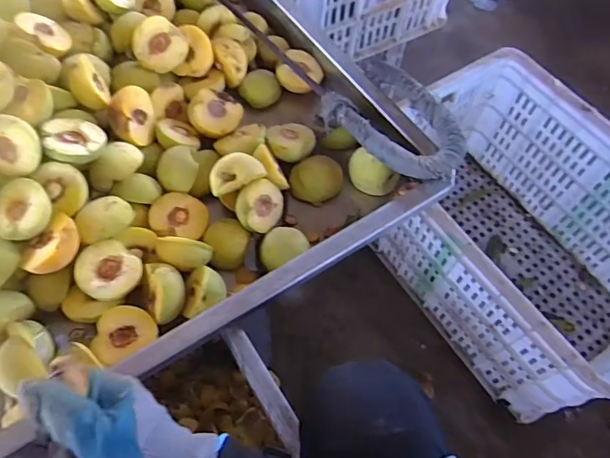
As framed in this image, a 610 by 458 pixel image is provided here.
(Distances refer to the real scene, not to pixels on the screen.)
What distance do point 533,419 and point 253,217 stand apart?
25.82 inches

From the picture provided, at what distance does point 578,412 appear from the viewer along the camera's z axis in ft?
2.874

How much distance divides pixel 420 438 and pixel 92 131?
43.0 centimetres

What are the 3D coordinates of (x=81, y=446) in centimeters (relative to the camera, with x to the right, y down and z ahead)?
(-14.9, 14.5, 31.6)

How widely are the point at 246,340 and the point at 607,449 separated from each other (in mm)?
684

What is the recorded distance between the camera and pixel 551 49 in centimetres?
128.0

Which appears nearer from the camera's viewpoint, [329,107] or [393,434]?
[393,434]

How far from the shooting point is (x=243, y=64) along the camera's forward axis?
62.8 centimetres

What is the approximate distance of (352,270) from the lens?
3.089 feet

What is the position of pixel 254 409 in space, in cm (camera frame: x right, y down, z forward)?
(-8.1, 28.5, 76.1)

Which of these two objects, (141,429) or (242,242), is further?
(242,242)

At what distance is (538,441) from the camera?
0.844 metres

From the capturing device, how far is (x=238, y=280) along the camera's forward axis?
0.513 metres

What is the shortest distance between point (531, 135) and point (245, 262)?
747 mm

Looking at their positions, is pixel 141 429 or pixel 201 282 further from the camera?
pixel 201 282

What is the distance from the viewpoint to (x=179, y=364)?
0.821 meters

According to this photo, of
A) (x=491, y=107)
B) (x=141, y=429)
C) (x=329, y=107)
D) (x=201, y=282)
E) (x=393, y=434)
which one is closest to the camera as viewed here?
(x=141, y=429)

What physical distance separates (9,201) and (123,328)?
163mm

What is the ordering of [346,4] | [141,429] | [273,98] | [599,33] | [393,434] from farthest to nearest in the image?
1. [599,33]
2. [346,4]
3. [273,98]
4. [393,434]
5. [141,429]

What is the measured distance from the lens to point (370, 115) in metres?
0.624

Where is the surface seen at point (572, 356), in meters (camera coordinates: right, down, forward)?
(0.342, 0.165, 0.640)

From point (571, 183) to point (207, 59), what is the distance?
75.4 cm

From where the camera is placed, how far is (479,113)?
1.055 m
